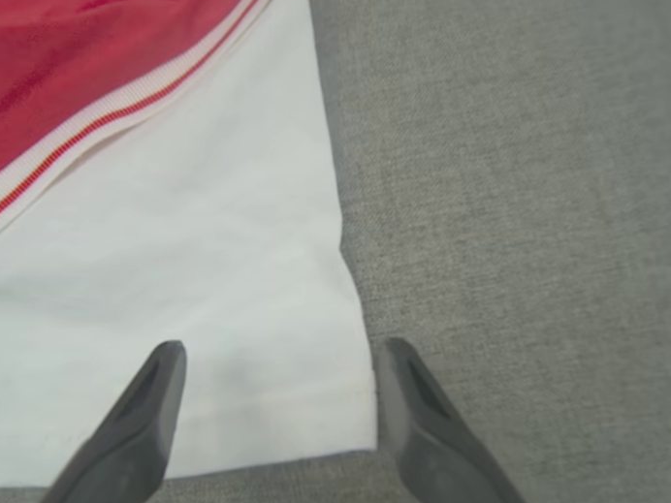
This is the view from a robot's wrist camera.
The white sleeve at (159, 292) has a depth from the camera of twelve centimetres.
The camera sees the surface at (605, 102) at a depth of thirteen centimetres.
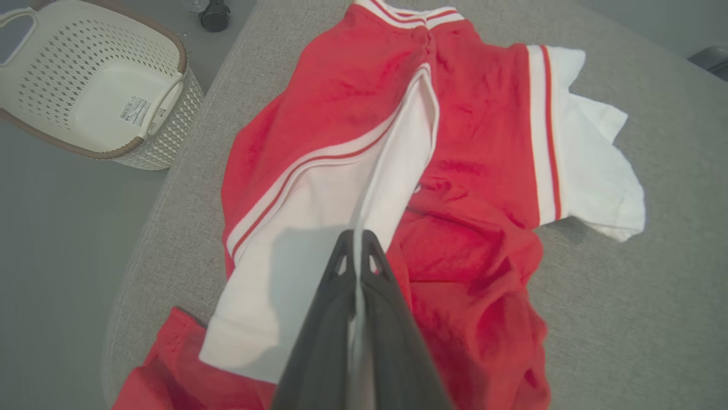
The pale perforated basket at (103, 85) has a depth from the camera of fifty-five centimetres.
The camera sees the surface at (141, 40) at a depth of forty-nine centimetres.
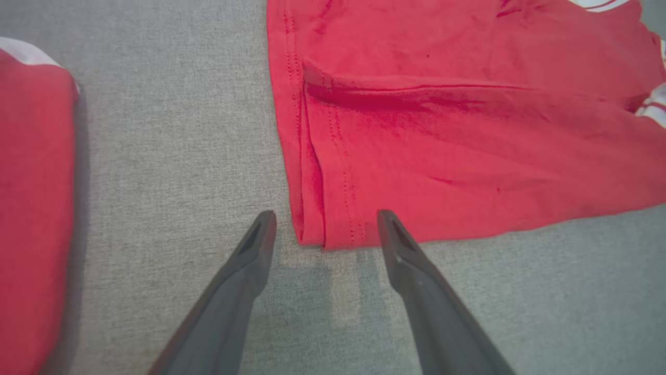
The folded red cotton shirt at (468, 157) has a depth from the camera of sixteen centimetres.
The camera sees the surface at (244, 72) at a depth of fifteen centimetres.
